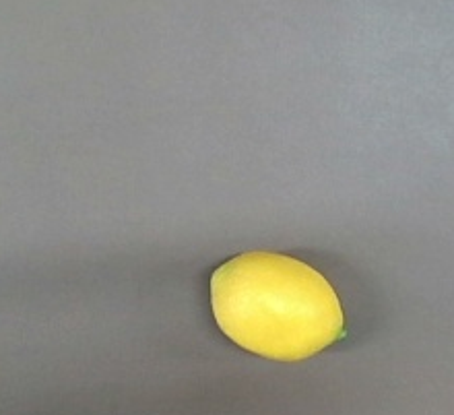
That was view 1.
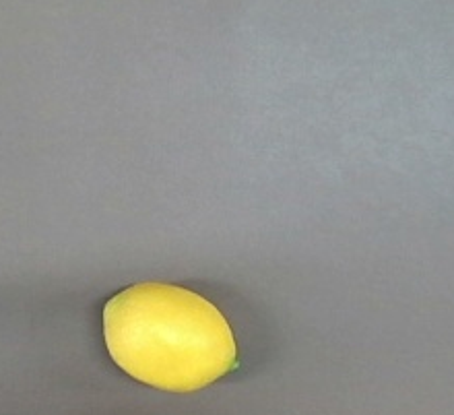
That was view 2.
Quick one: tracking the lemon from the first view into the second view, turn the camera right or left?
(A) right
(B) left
(B)
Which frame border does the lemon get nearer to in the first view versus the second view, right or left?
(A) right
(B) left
(A)
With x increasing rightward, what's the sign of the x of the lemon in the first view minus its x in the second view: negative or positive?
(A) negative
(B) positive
(B)
